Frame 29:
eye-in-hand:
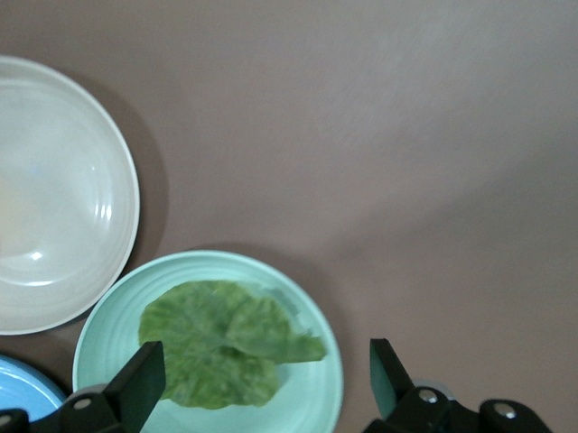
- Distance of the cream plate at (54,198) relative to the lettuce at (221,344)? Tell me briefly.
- Roughly 17.2 cm.
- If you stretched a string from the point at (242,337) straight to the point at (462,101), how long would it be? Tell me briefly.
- About 23.6 cm apart.
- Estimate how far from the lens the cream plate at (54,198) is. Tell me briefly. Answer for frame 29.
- About 26.9 cm.
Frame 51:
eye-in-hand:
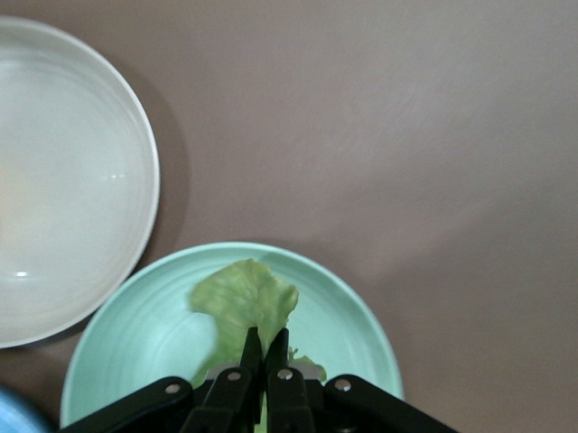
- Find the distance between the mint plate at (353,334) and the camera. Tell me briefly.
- 21.5 cm or so.
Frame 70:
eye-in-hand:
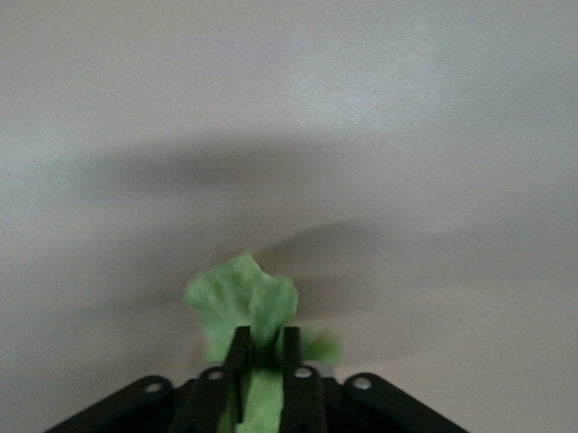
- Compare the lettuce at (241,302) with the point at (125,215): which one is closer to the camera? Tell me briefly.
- Pretty sure it's the lettuce at (241,302).
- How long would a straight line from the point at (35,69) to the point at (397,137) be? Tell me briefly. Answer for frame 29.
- roughly 26.3 cm
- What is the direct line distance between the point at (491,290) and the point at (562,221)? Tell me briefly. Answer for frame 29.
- ~7.4 cm
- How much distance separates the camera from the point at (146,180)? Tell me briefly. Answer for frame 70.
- Approximately 20.0 cm.
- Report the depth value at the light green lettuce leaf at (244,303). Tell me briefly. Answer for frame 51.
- 18.0 cm.
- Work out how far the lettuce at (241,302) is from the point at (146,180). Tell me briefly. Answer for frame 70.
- Close to 9.3 cm.
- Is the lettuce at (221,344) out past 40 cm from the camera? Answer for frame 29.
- no
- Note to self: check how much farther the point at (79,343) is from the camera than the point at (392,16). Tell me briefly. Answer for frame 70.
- Estimated 4.6 cm.
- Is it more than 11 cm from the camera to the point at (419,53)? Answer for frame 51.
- yes
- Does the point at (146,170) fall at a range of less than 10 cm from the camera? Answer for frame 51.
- no
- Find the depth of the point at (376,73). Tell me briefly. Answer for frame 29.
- It's 25.7 cm away.
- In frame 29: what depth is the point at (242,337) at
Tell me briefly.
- 24.8 cm, roughly.
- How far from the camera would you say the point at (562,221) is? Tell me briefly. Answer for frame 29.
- 26.2 cm.
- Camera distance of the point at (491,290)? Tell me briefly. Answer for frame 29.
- Around 26.7 cm.
